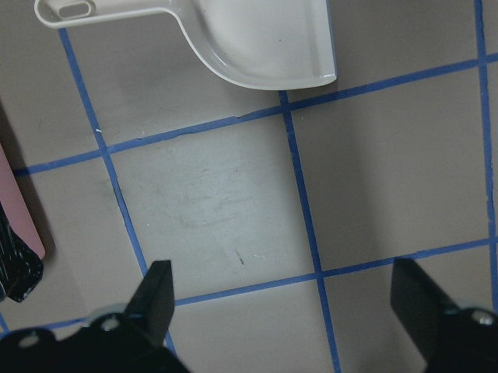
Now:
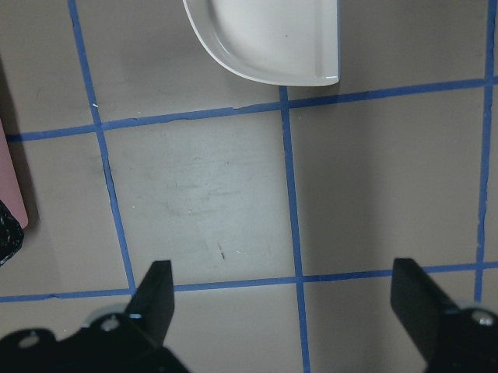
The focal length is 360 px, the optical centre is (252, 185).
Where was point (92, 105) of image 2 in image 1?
[95, 130]
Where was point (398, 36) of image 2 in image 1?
[388, 27]
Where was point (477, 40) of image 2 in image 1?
[466, 22]
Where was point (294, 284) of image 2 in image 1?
[315, 280]
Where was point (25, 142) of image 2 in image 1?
[32, 175]
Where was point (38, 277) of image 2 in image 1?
[62, 304]
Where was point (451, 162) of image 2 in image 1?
[454, 144]
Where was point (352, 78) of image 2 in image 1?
[348, 74]
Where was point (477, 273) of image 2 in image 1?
[491, 248]
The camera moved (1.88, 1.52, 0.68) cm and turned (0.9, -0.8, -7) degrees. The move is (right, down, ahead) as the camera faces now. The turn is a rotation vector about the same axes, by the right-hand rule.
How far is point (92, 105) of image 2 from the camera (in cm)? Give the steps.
In image 1: (95, 130)
Lens distortion: small
With the camera's turn undone = (95, 130) rotated by (-0.9, 0.8, 7) degrees = (109, 118)
Shift in x = 109 - 92 = 17 px
Pixels from centre = 109 - 252 = -143 px
Depth = (focal length · move right - pixels from centre · move ahead) / shift = (360 · 1.88 - (-143) · 0.68) / 17 = (676.8 - (-97.24)) / 17 = 774.04 / 17 = 45.5 cm
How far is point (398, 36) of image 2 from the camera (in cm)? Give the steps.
In image 1: (388, 27)
Lens distortion: small
With the camera's turn undone = (388, 27) rotated by (-0.9, 0.8, 7) degrees = (411, 51)
Shift in y = 51 - 36 = 15 px
Pixels from centre = 51 - 185 = -134 px
Depth = (focal length · move down - pixels from centre · move ahead) / shift = (360 · 1.52 - (-134) · 0.68) / 15 = (547.2 - (-91.12)) / 15 = 638.32 / 15 = 42.6 cm
